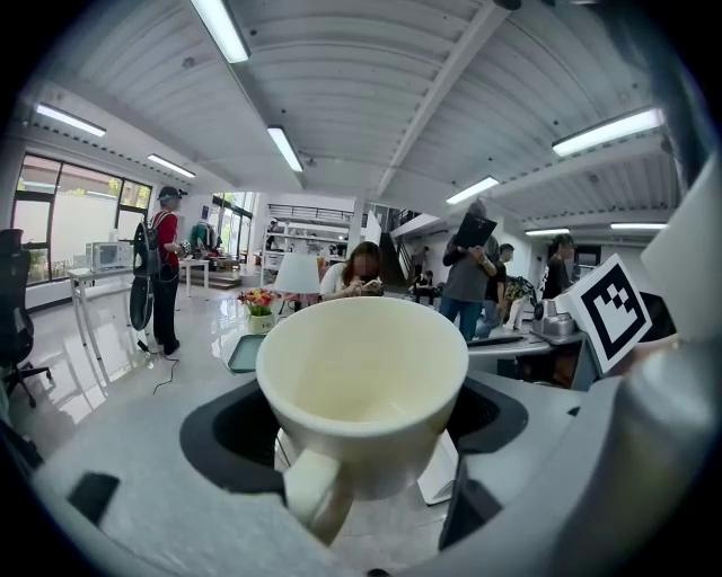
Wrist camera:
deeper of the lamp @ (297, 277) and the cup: The lamp
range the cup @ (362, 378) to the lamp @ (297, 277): 64 cm
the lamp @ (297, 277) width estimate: 17 cm
